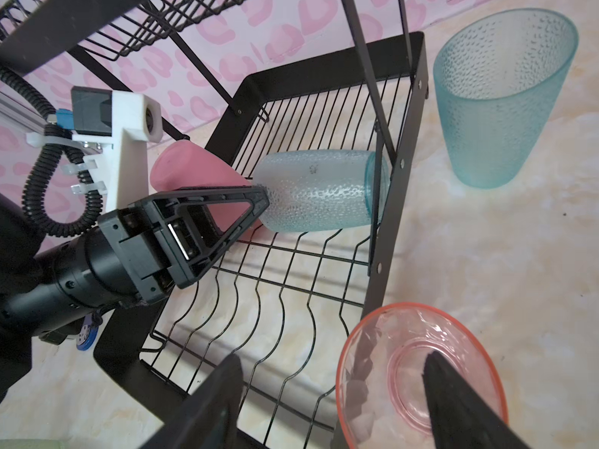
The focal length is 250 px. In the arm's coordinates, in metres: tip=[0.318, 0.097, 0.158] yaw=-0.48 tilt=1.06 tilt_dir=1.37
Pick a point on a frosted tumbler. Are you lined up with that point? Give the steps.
Frosted tumbler: pixel (502, 64)
Where the gripper would land, going straight down: (404, 375)
Error right in the picture ≈ 0.123 m
Error up in the picture ≈ 0.201 m
Picture right, in the arm's axes = (cos(yaw), sin(yaw)) = (cos(-0.48), sin(-0.48)) = (0.887, -0.462)
Picture up, in the arm's axes = (-sin(yaw), cos(yaw)) = (0.462, 0.887)
Move = error right × picture right + error up × picture up = 0.123 × (0.887, -0.462) + 0.201 × (0.462, 0.887) = (0.202, 0.121) m
New position = tip + move = (0.318, 0.097) + (0.202, 0.121) = (0.520, 0.218) m
Distance to move = √(0.202² + 0.121²) = 0.235 m
Lined up (within 0.02 m)? 0.235 ≥ 0.02, so no
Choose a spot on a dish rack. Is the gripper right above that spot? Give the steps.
Dish rack: pixel (277, 304)
Where the gripper would land, going straight down: (404, 375)
Error right in the picture ≈ -0.126 m
Error up in the picture ≈ 0.065 m
Picture right, in the arm's axes = (cos(yaw), sin(yaw)) = (cos(-0.48), sin(-0.48)) = (0.887, -0.462)
Picture up, in the arm's axes = (-sin(yaw), cos(yaw)) = (0.462, 0.887)
Move = error right × picture right + error up × picture up = -0.126 × (0.887, -0.462) + 0.065 × (0.462, 0.887) = (-0.082, 0.116) m
New position = tip + move = (0.318, 0.097) + (-0.082, 0.116) = (0.236, 0.213) m
Distance to move = √((-0.082)² + 0.116²) = 0.142 m
Lined up (within 0.02 m)? 0.142 ≥ 0.02, so no
